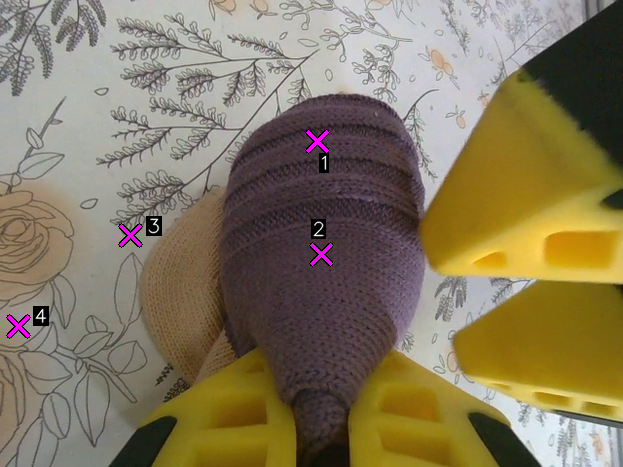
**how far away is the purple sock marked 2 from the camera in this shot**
8.0 centimeters.

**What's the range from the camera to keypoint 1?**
8.9 centimeters.

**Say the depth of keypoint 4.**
9.3 centimeters.

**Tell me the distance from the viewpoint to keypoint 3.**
11.2 centimeters.

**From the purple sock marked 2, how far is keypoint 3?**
6.5 centimeters.

